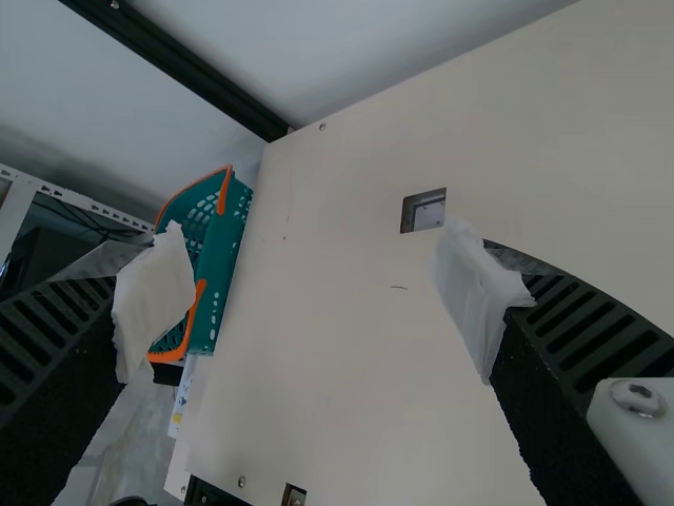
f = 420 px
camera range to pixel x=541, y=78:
0.44 m
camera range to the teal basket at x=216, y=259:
0.73 m
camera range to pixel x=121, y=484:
2.23 m
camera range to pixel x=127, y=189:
1.25 m
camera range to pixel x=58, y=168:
1.19 m
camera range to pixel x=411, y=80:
0.59 m
